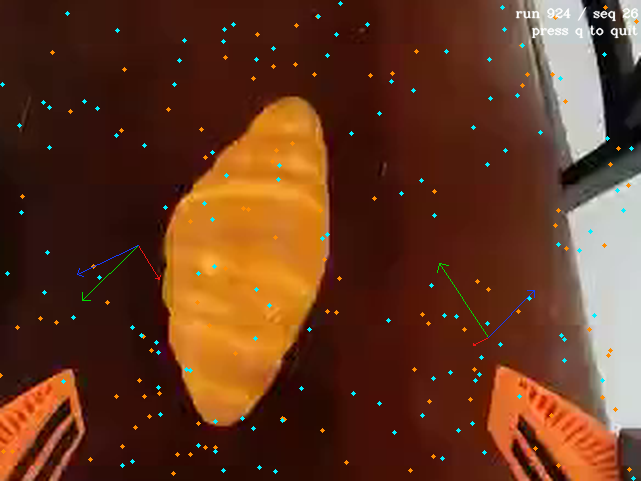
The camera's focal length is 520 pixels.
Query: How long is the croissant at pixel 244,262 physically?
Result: approx. 12 cm
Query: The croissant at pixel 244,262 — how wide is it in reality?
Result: approx. 6 cm
